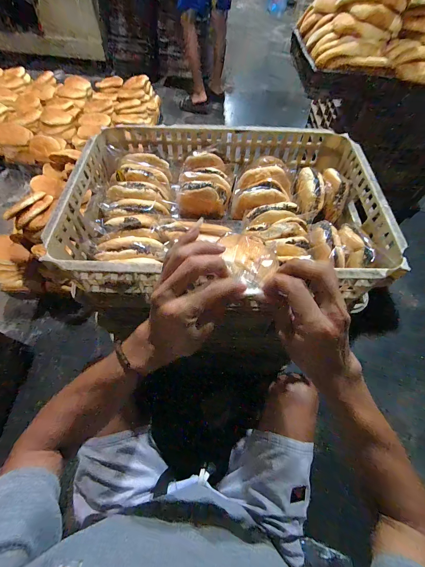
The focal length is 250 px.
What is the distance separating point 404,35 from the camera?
0.619m

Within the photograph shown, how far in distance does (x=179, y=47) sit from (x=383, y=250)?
230.4 centimetres

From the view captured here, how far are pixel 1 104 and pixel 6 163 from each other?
0.438 m

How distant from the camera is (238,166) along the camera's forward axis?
2.177ft

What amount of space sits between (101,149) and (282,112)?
218.7 cm

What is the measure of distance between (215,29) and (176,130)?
1776 millimetres

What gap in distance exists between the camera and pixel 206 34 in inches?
68.27

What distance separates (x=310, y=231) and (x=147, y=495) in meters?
0.598

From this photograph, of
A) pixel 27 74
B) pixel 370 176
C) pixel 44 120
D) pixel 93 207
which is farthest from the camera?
pixel 27 74

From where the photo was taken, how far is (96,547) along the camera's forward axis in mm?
257

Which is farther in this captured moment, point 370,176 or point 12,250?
point 12,250

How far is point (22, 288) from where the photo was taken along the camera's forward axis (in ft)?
3.424

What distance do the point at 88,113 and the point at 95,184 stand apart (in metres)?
1.396

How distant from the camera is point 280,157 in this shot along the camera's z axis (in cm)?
64.2

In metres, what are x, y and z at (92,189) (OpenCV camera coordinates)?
(-0.269, -0.211, 0.565)

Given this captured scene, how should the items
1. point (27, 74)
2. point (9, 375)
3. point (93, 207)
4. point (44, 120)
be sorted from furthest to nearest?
point (27, 74), point (44, 120), point (9, 375), point (93, 207)

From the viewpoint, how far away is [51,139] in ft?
4.749

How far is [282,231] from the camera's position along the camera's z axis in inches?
20.12

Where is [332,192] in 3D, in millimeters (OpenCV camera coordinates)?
(273, -205, 572)

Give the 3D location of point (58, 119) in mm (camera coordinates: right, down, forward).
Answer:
(-923, -982, 1514)

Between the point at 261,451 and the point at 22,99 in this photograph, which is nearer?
the point at 261,451

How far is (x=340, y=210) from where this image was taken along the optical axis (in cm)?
57.5

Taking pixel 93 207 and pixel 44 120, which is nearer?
pixel 93 207
